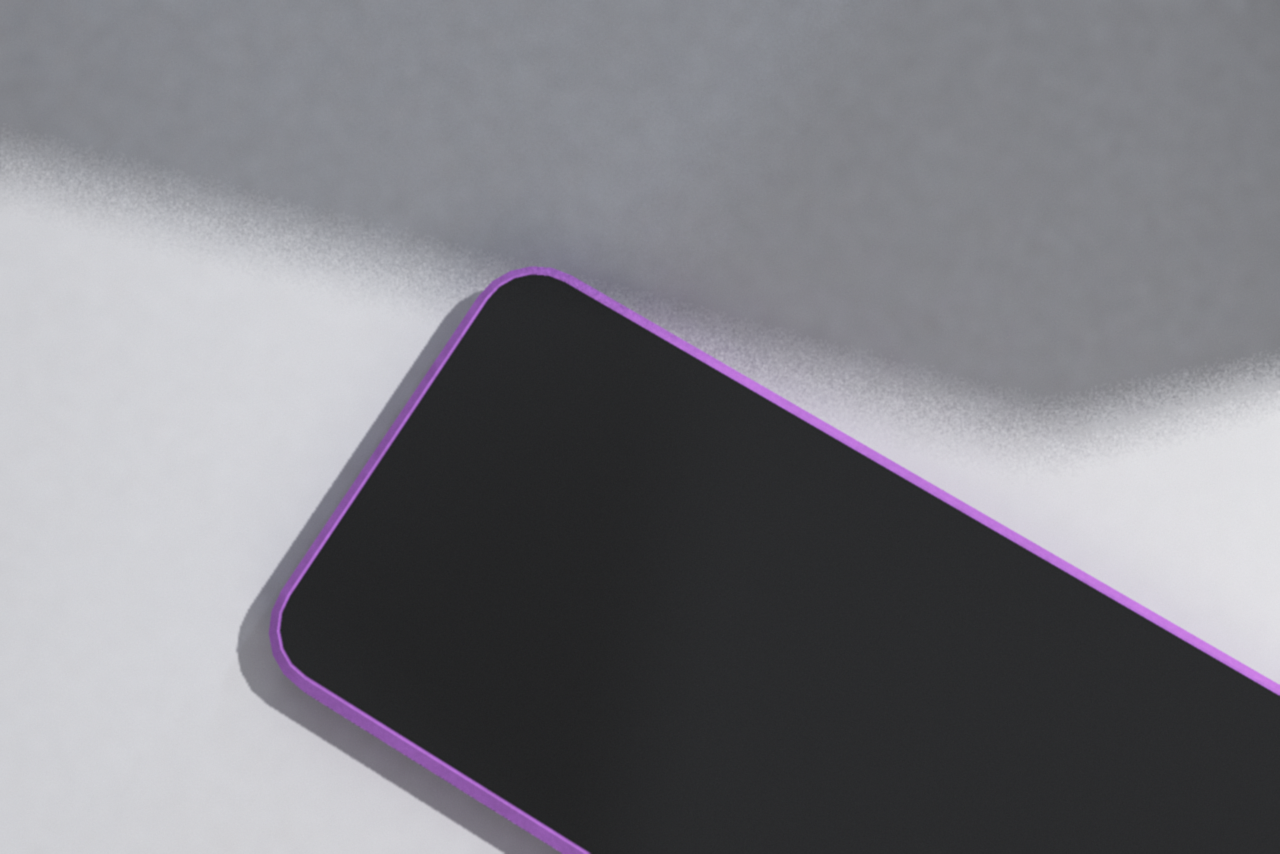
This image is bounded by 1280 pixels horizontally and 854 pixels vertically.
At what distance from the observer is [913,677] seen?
274 millimetres

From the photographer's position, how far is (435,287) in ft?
0.977

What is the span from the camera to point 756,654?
27.4 centimetres

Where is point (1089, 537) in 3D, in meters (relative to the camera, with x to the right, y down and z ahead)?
(0.070, 0.017, 0.288)

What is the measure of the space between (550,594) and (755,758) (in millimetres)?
39

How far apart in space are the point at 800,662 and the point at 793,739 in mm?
11

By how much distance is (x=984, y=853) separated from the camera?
10.51 inches

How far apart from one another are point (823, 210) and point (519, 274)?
52 millimetres

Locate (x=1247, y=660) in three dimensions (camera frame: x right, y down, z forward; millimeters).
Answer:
(93, 36, 284)

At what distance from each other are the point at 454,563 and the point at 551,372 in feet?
0.109

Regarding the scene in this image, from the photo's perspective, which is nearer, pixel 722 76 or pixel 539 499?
pixel 539 499

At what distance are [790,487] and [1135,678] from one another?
59 mm

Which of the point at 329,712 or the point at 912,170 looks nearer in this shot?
the point at 329,712

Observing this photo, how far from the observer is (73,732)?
278 mm

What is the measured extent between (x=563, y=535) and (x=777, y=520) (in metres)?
0.033

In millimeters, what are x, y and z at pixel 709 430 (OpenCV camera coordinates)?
(11, 1, 284)

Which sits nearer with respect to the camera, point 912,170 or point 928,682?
point 928,682

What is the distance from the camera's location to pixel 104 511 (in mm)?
287

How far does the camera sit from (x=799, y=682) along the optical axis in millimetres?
273

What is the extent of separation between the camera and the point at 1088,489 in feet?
0.953

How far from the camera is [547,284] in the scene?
29.0 cm
